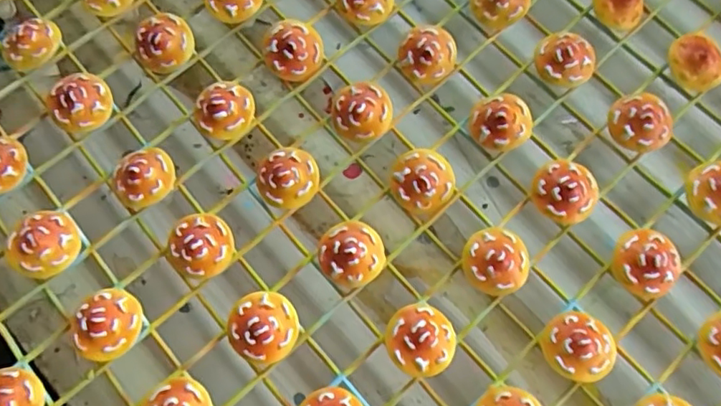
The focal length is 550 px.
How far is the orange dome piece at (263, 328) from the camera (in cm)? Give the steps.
Endpoints: (263, 290), (263, 365)
Real span ≈ 2.2 cm
Span in the image = 365 - 290 = 75 px
Distance from the camera = focal length · real span / span in the image = 550 · 2.2 / 75 = 16.1 cm
